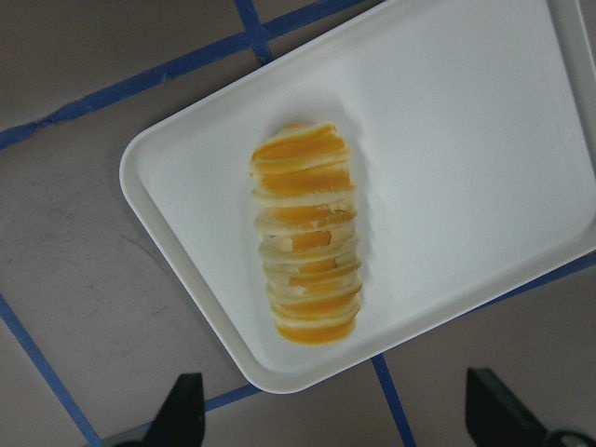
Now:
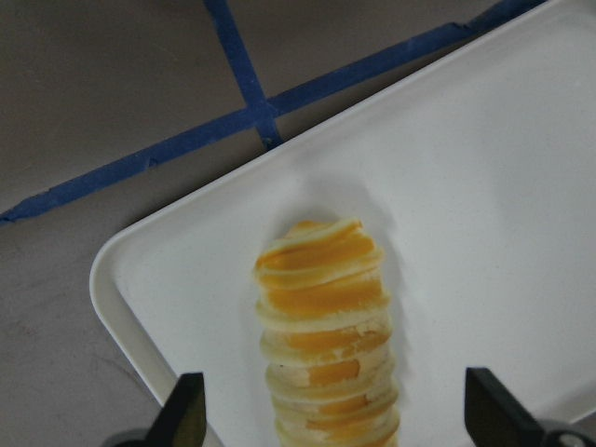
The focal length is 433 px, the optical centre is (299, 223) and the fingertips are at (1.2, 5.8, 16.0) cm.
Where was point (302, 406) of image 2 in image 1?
[286, 268]
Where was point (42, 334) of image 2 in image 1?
[79, 218]
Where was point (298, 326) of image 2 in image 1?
[284, 202]
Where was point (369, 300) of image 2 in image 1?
[339, 185]
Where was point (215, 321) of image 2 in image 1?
[218, 209]
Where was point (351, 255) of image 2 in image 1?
[326, 149]
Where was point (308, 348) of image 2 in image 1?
[292, 220]
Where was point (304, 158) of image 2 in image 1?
[290, 74]
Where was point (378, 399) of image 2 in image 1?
[345, 264]
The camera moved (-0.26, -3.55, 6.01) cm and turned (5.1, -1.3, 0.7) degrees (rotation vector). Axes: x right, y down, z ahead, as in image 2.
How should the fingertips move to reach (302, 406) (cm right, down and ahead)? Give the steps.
In image 1: (286, 268)
Lens distortion: small
With the camera's turn undone = (286, 268) rotated by (-5.1, 1.3, -0.7) degrees = (297, 307)
Disparity in y = 307 − 406 = -99 px
Pixels from centre = 307 − 223 = 84 px
Depth = (focal length × move down − pixels from centre × move ahead) / disparity = (433 × (-3.55) − 84 × 6.01) / (-99) = (-1537.15 − 504.84) / (-99) = -2041.99 / (-99) = 20.6 cm
Right of the camera = (x − centre x) × depth / focal length = (302 − 299) × 20.6 / 433 = 0.1 cm
Down from the camera = (y − centre y) × depth / focal length = (406 − 223) × 20.6 / 433 = 8.7 cm
From the fingertips = (right, down, depth) − fingertips = (0.1, 8.7, 20.6) − (1.2, 5.8, 16.0) = (-1.1, 2.9, 4.6) cm
Between the fingers? no
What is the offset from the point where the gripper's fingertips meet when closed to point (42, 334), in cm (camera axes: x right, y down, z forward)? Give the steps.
In image 1: (79, 218)
Lens distortion: small
With the camera's turn undone = (79, 218) rotated by (-5.1, 1.3, -0.7) degrees = (91, 259)
Disparity in y = 259 − 334 = -75 px
Pixels from centre = 259 − 223 = 36 px
Depth = (focal length × move down − pixels from centre × move ahead) / disparity = (433 × (-3.55) − 36 × 6.01) / (-75) = (-1537.15 − 216.36) / (-75) = -1753.51 / (-75) = 23.4 cm
Right of the camera = (x − centre x) × depth / focal length = (42 − 299) × 23.4 / 433 = -13.9 cm
Down from the camera = (y − centre y) × depth / focal length = (334 − 223) × 23.4 / 433 = 6.0 cm
From the fingertips = (right, down, depth) − fingertips = (-13.9, 6.0, 23.4) − (1.2, 5.8, 16.0) = (-15.1, 0.2, 7.4) cm
Between the fingers? no
